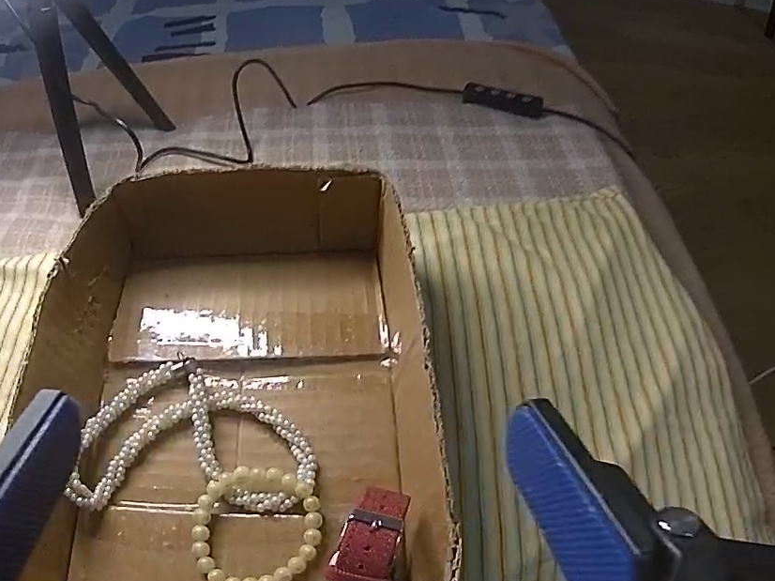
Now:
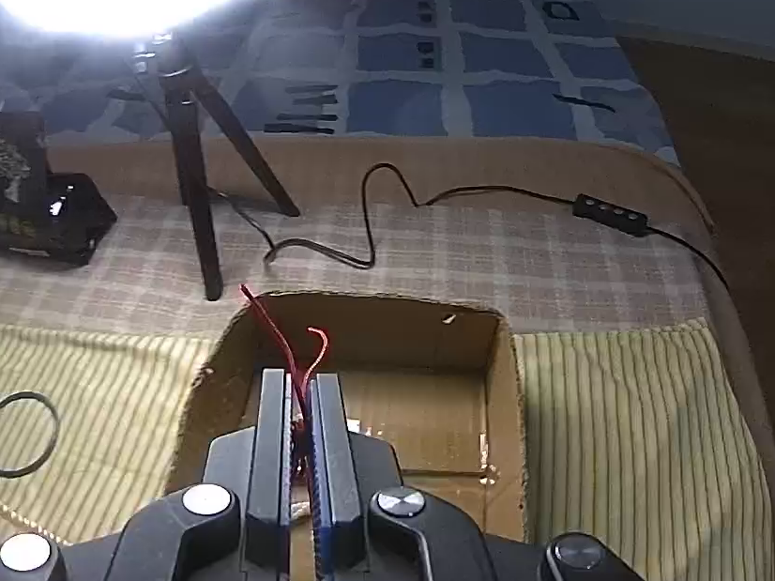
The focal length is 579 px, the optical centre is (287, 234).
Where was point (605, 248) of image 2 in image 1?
[500, 130]
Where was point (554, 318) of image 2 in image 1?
[449, 196]
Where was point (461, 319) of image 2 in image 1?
[338, 185]
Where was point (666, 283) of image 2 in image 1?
[570, 158]
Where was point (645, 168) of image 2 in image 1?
[538, 61]
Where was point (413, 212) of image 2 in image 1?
[291, 113]
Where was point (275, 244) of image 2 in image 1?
[148, 155]
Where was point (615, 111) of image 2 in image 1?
[504, 17]
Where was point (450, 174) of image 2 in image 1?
[330, 75]
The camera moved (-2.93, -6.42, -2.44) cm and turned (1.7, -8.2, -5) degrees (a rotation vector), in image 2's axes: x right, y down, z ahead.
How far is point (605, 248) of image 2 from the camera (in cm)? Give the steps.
Same point in image 1: (500, 130)
Lens distortion: too large to triangulate
Depth ≈ 43.0 cm
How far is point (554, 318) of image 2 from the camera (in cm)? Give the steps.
Same point in image 1: (449, 196)
Lens distortion: too large to triangulate
Depth ≈ 38.9 cm
